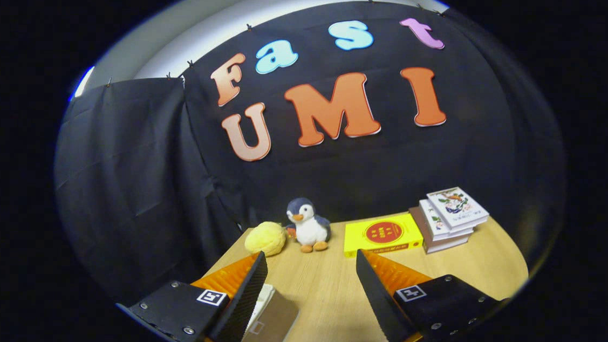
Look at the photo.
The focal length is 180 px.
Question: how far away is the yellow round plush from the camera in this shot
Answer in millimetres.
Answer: 585 mm

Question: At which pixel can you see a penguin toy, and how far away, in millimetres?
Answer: (307, 225), 592 mm

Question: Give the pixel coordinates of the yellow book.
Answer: (382, 234)

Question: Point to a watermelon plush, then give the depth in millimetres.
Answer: This image doesn't seem to have a watermelon plush in it.

